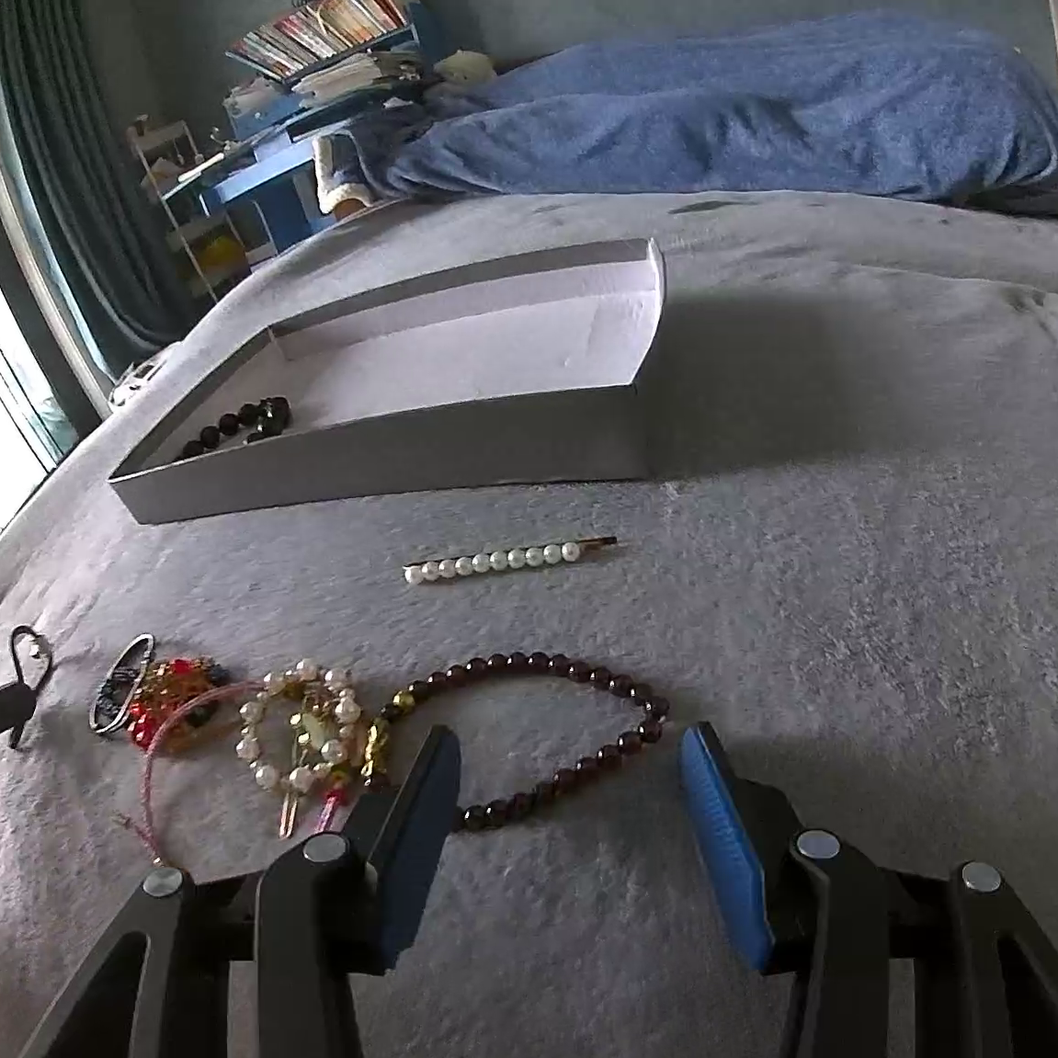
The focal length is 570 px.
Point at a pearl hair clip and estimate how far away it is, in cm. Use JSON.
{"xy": [560, 552], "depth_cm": 17.0}
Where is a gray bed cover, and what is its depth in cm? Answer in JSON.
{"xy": [968, 536], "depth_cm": 14.3}
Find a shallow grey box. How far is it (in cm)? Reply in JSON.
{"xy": [493, 369], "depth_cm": 26.8}
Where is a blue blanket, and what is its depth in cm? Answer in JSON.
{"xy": [636, 125], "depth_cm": 66.4}
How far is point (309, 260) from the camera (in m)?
0.636
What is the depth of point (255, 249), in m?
1.528
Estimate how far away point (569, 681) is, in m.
0.142
